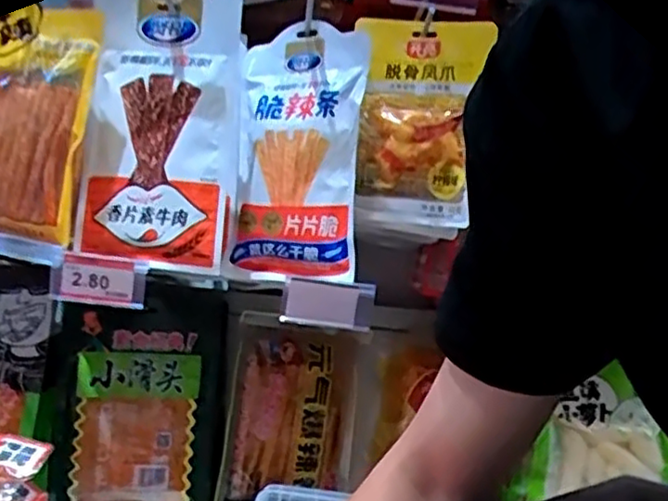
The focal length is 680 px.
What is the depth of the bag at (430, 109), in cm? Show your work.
Edge pixels: (424, 21), (424, 225)
True span ≈ 19.8 cm
Apparent span = 225 − 21 = 204 px
Depth = focal length × true span ÷ apparent span = 680 × 19.8 ÷ 204 = 66.0 cm
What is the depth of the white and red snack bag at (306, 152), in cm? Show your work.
Edge pixels: (301, 21), (284, 280)
True span ≈ 25.7 cm
Apparent span = √((301 − 284)² + (280 − 21)²) = 260 px
Depth = focal length × true span ÷ apparent span = 680 × 25.7 ÷ 260 = 67.2 cm
